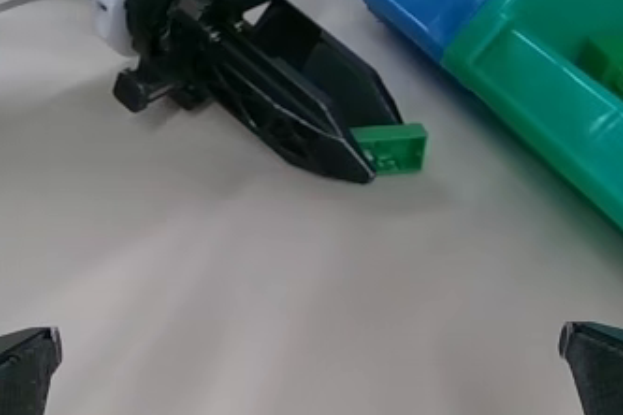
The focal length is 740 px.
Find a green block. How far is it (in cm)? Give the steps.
Position in the image: (393, 148)
Opposite edges: (363, 151), (424, 147)
Size in pixels = √((424 − 363)² + (151 − 147)²) = 61 px
Actual size ≈ 2.3 cm
Distance from the camera = focal length × actual size / size in pixels = 740 × 2.3 / 61 = 27.9 cm
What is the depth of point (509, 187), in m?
0.269
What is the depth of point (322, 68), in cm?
28.3
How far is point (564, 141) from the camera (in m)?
0.234
